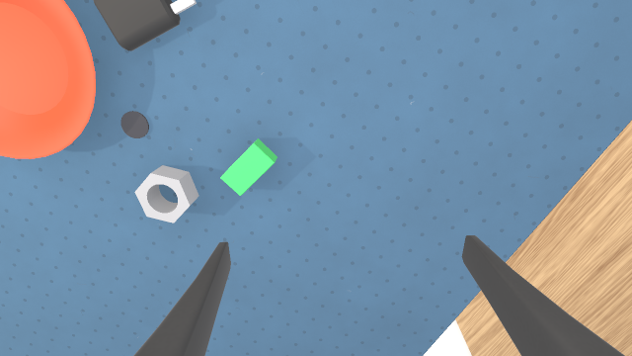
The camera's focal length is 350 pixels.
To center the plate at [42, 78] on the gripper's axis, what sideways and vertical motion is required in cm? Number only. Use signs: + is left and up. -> [+21.1, +1.8]
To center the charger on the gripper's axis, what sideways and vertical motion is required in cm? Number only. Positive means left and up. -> [+12.2, +5.9]
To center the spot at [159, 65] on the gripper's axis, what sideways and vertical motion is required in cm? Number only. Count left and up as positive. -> [+12.1, +2.7]
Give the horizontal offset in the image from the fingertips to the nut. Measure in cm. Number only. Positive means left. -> +13.5
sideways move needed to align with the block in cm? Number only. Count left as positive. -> +5.5
